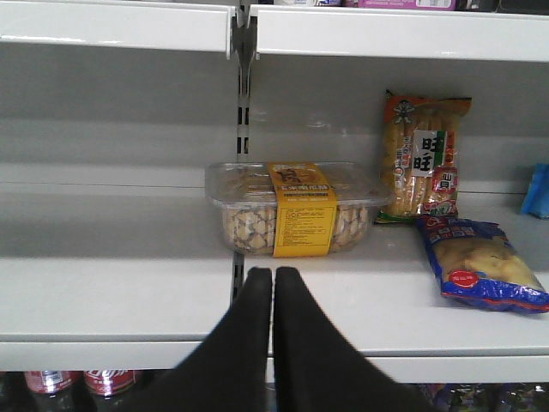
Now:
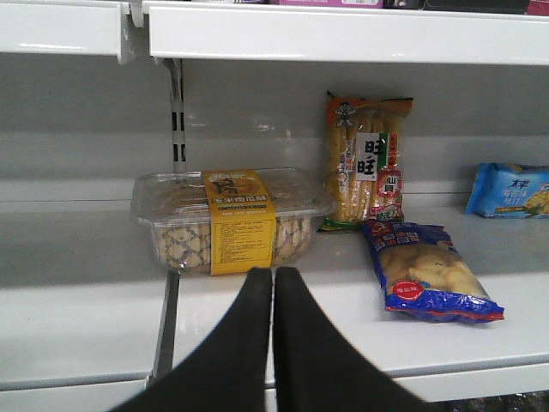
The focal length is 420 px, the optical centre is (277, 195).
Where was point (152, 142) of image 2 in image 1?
[219, 135]
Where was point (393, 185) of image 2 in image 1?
[448, 182]
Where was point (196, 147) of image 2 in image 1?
[258, 140]
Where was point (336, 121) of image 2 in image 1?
[394, 118]
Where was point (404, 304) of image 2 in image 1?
[460, 291]
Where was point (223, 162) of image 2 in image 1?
[283, 155]
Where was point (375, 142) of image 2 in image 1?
[432, 140]
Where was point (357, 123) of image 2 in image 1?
[415, 120]
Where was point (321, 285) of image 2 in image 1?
[376, 271]
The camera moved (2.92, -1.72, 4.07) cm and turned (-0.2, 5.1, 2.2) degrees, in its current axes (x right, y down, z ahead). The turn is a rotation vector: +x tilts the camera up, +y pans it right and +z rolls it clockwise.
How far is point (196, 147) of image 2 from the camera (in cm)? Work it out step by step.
Same point in image 1: (258, 140)
Lens distortion: small
With the camera's turn undone = (258, 140) rotated by (0.2, -5.1, -2.2) degrees = (218, 140)
Shift in x = 218 − 196 = 22 px
Pixels from centre = 218 − 277 = -59 px
Depth = (focal length × move right − pixels from centre × move ahead) ÷ shift = (420 × 2.92 − (-59) × 4.07) ÷ 22 = (1226.4 − (-240.13)) ÷ 22 = 1466.53 ÷ 22 = 66.7 cm
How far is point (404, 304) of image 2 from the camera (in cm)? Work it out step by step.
Same point in image 1: (460, 291)
Lens distortion: small
With the camera's turn undone = (460, 291) rotated by (0.2, -5.1, -2.2) degrees = (420, 280)
Shift in y = 280 − 304 = -24 px
Pixels from centre = 280 − 195 = 85 px
Depth = (focal length × move down − pixels from centre × move ahead) ÷ shift = (420 × (-1.72) − 85 × 4.07) ÷ (-24) = (-722.4 − 345.95) ÷ (-24) = -1068.35 ÷ (-24) = 44.5 cm
